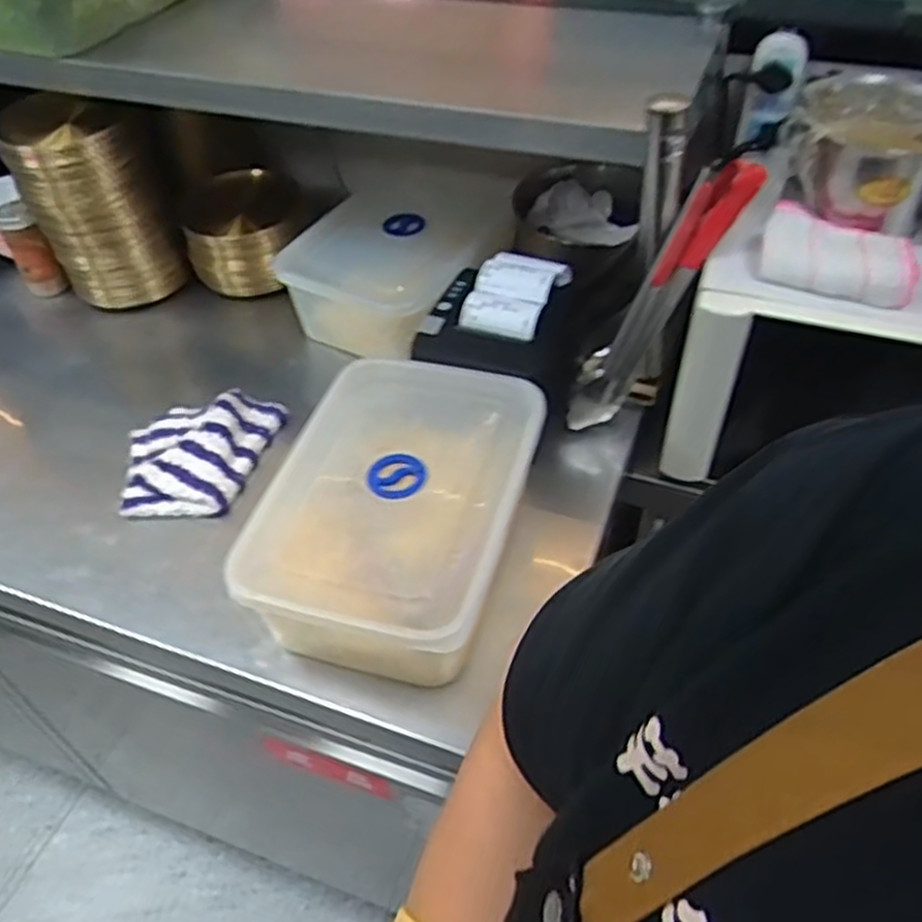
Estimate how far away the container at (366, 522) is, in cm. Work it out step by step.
Edges: (425, 362), (327, 662)
Physical size ≈ 29.5 cm
Apparent size = √((425 − 327)² + (662 − 362)²) = 316 px
Focal length ≈ 800 px
Depth = focal length × physical size / apparent size = 800 × 29.5 / 316 = 74.7 cm
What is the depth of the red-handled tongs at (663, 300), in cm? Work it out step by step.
Edges: (746, 160), (572, 429)
Physical size ≈ 32.9 cm
Apparent size = √((746 − 572)² + (429 − 160)²) = 320 px
Depth = focal length × physical size / apparent size = 800 × 32.9 / 320 = 82.2 cm
